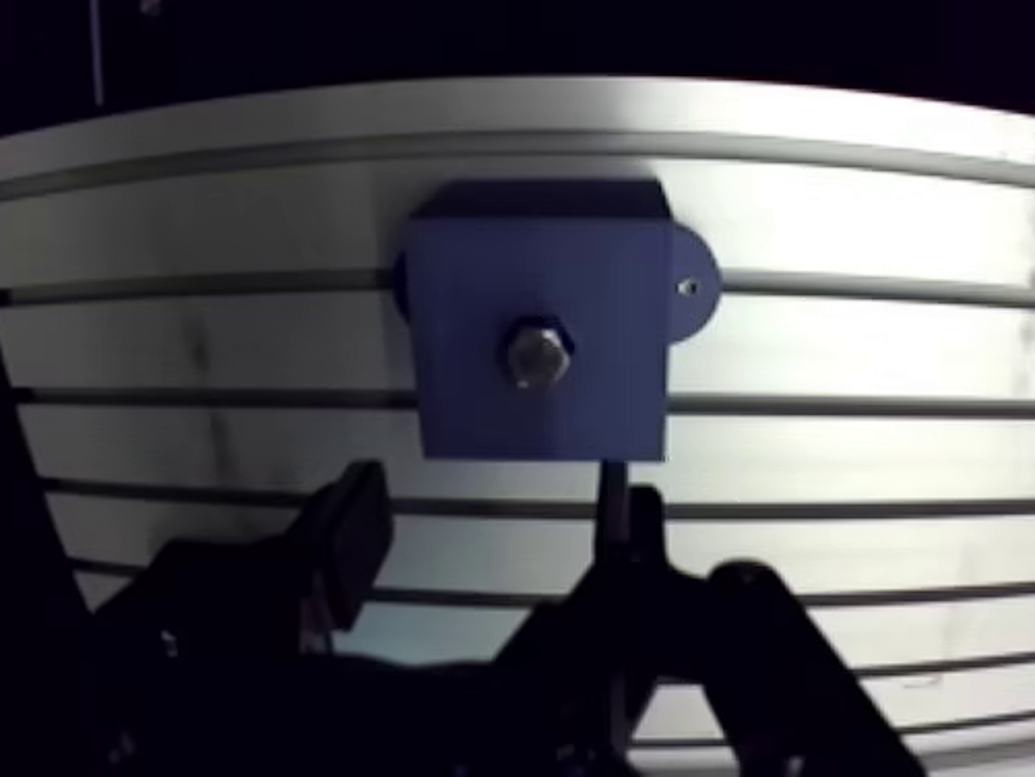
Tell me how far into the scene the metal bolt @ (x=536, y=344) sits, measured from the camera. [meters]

It's roughly 0.215 m from the lens.

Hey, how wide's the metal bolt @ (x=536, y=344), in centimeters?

1.8 cm, roughly.

